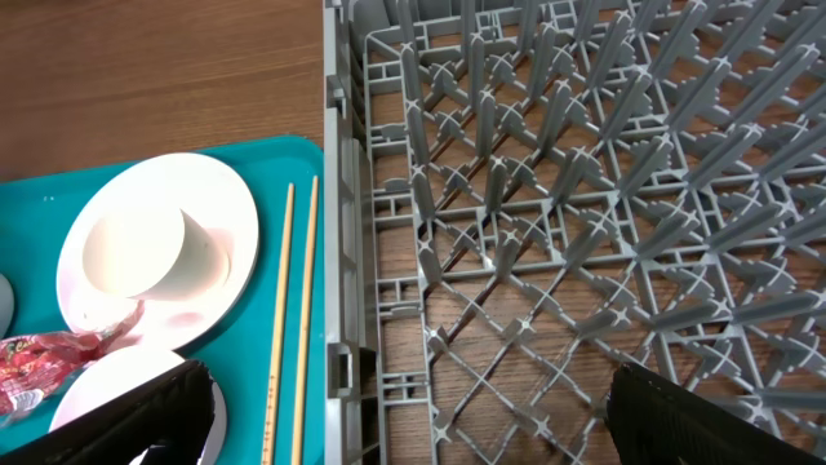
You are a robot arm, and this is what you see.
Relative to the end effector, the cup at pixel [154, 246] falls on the left.
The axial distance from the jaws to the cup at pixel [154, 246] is 18.5 centimeters.
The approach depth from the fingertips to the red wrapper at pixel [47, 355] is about 18.8 centimeters.
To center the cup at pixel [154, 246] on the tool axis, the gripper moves 17.8 centimeters to the left and 5.8 centimeters down.
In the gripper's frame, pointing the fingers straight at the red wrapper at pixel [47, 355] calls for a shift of 29.3 centimeters to the left and 15.9 centimeters down.
